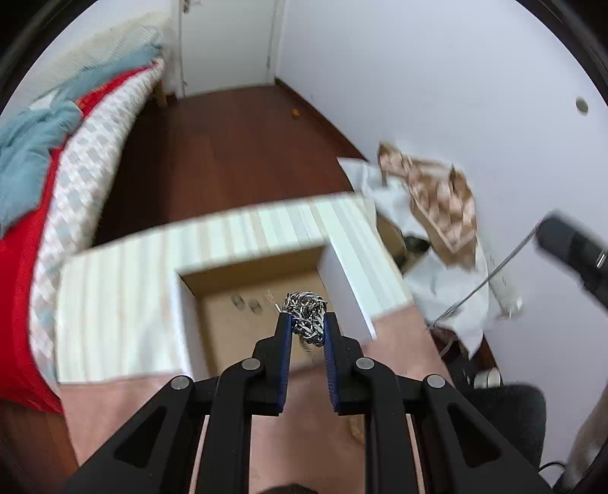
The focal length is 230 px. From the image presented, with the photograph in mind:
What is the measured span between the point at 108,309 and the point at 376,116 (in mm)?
1212

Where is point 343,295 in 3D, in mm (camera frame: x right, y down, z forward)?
(43, 43, 261)

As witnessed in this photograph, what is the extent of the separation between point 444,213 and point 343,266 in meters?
0.617

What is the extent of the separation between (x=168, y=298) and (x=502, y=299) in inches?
37.48

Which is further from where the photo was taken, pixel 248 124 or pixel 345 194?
pixel 248 124

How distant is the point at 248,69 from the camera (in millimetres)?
1574

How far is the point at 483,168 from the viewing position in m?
0.564

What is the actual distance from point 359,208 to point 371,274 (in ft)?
0.427

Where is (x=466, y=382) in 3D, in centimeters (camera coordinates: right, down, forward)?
(62.2, 47.9, 64.8)

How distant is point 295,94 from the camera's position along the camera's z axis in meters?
1.568

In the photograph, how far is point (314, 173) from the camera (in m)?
1.137

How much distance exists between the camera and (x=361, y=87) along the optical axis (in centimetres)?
93.5

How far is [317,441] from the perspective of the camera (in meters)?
0.209

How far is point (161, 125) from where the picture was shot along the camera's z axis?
1245 mm

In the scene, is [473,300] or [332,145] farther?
[332,145]

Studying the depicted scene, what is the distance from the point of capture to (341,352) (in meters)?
0.085

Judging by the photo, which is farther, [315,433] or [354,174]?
[354,174]
